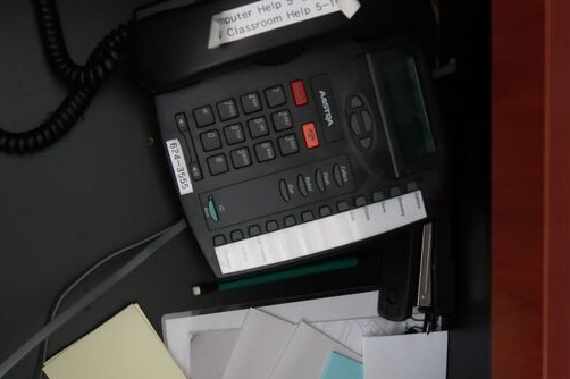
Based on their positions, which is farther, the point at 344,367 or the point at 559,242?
the point at 344,367

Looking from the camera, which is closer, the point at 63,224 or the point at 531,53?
the point at 531,53

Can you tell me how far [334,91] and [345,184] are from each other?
87 mm

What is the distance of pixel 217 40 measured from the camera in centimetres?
54

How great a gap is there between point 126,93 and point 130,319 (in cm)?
23

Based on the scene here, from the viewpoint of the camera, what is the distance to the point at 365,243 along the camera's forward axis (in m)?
0.61

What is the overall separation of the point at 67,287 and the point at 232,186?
19cm

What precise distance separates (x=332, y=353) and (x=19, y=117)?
0.39 metres

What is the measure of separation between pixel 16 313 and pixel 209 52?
12.5 inches

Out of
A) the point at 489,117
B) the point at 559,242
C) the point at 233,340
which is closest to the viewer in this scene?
the point at 559,242

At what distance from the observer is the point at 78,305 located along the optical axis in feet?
1.98

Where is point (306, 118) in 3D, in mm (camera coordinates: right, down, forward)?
(19, -65, 585)

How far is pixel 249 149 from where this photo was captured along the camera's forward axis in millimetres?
584

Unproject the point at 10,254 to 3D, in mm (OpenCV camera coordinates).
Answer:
(-265, 63, 614)

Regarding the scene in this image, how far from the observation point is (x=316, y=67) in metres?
0.58

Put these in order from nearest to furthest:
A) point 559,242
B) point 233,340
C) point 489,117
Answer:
1. point 559,242
2. point 489,117
3. point 233,340

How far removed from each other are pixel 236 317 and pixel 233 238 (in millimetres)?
111

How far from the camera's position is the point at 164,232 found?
2.06 feet

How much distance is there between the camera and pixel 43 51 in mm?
609

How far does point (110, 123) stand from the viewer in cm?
63

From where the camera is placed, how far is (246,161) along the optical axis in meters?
0.59

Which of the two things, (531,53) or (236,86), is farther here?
(236,86)

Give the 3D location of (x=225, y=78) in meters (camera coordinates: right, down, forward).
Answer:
(-0.05, -0.10, 0.57)
